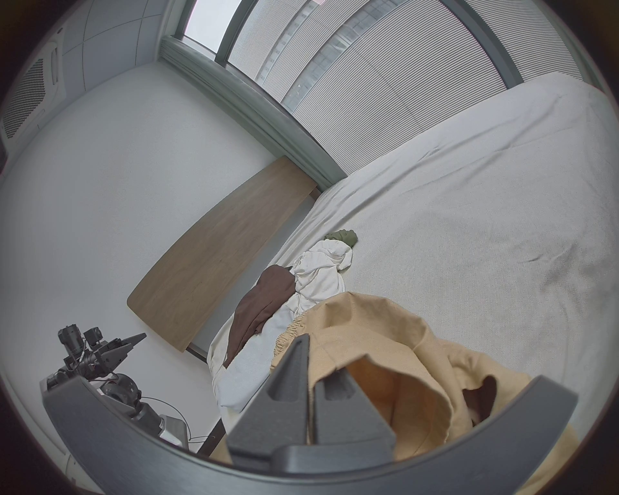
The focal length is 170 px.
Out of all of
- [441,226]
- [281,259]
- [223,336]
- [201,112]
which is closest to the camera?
[441,226]

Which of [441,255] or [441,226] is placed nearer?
[441,255]

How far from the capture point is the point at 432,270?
22.2 cm

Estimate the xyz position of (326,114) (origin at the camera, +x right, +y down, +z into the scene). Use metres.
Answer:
(0.125, -0.979, 1.027)

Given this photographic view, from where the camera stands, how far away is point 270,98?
3.508 feet

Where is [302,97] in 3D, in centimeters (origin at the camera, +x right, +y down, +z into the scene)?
(-5.2, -113.2, 100.0)

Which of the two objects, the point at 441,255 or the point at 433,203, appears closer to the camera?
the point at 441,255

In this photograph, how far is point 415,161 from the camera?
1.690ft

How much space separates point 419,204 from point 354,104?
3.339 ft

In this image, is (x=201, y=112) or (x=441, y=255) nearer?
(x=441, y=255)

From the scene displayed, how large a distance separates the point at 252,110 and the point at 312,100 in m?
0.46

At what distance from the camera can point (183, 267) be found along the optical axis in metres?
0.74

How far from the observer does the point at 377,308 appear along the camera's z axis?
201 millimetres

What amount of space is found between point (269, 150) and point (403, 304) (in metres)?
1.53

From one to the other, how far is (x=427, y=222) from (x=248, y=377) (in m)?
0.53

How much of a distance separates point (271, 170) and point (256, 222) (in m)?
0.47

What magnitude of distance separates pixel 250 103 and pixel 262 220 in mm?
936

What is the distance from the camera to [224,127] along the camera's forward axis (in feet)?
3.67

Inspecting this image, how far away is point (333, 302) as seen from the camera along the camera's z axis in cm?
23.9

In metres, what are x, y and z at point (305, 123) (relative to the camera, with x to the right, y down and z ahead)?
(-0.027, -0.991, 1.144)

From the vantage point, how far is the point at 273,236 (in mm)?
1086

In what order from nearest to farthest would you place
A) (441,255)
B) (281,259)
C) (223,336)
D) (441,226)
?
(441,255) < (441,226) < (223,336) < (281,259)

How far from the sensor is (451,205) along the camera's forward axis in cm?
26.6
